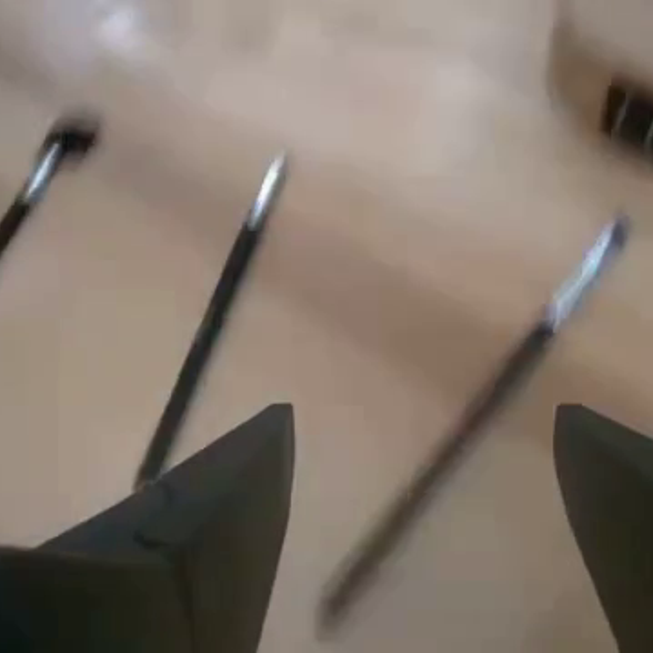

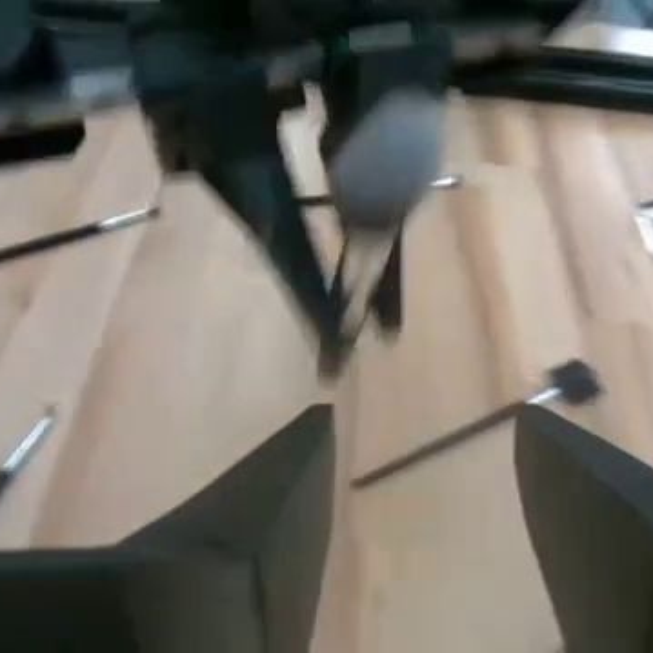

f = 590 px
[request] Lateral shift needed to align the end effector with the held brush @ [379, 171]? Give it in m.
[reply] 0.009 metres left.
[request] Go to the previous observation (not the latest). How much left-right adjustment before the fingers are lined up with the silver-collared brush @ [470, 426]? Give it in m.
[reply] 0.017 metres right.
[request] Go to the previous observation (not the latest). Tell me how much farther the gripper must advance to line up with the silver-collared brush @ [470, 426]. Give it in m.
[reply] About 0.052 metres.
